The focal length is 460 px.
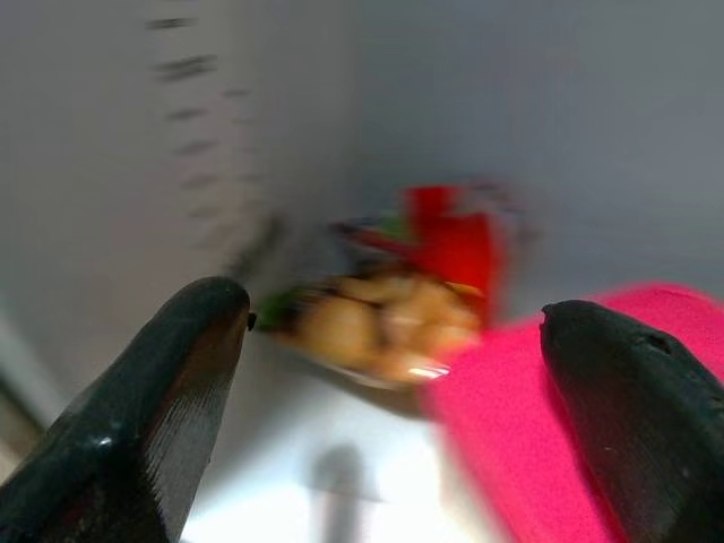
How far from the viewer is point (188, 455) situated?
7.1 cm

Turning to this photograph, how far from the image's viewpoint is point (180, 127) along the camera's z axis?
0.470 feet

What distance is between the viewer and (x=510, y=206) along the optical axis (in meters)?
0.25

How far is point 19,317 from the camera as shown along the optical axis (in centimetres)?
9.4

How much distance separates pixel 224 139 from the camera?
6.62 inches

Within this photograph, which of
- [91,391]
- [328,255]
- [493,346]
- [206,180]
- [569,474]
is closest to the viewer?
[91,391]

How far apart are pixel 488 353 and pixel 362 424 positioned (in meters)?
0.08

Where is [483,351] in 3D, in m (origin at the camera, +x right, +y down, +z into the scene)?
(0.034, 0.024, 0.129)

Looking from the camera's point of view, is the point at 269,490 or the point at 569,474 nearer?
the point at 569,474

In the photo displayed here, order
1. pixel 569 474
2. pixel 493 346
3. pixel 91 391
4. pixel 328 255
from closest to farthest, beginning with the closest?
pixel 91 391, pixel 569 474, pixel 493 346, pixel 328 255

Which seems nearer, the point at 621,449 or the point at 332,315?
the point at 621,449

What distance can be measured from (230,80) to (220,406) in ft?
0.41

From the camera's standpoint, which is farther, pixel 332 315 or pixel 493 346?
pixel 332 315

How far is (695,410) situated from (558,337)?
1.32 inches

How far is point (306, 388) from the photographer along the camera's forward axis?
197mm

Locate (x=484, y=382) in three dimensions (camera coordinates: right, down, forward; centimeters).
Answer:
(3.3, 3.1, 12.1)

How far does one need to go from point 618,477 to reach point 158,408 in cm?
7.1

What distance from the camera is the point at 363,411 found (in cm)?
18.9

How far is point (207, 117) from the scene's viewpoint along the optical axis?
0.16 metres

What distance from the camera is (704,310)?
5.44 inches

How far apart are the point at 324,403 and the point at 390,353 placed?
0.150 ft

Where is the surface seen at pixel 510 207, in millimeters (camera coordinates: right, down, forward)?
(82, -32, 252)

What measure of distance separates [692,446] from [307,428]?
0.487 ft
